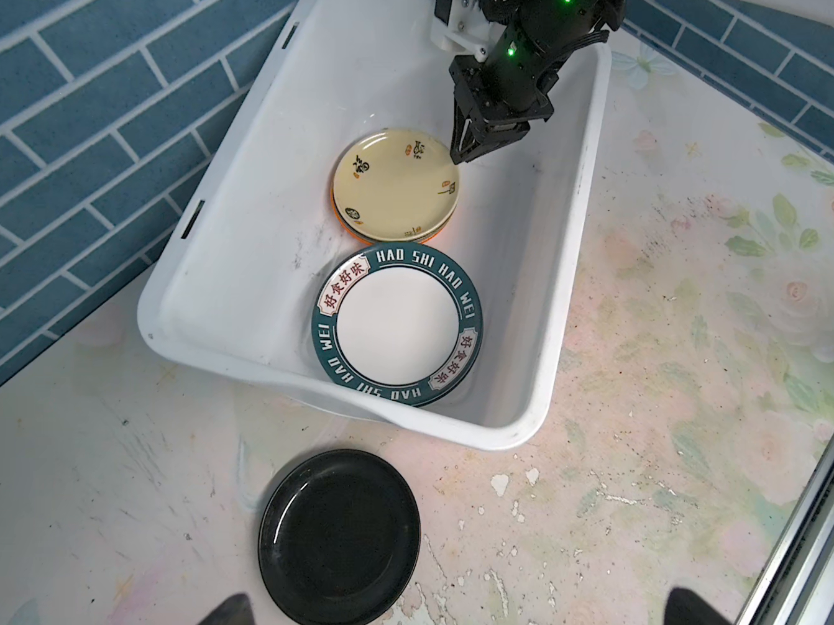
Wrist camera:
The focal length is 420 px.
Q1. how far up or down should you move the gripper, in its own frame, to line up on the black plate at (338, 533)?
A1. down by 22.3 centimetres

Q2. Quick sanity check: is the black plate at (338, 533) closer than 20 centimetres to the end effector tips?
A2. no

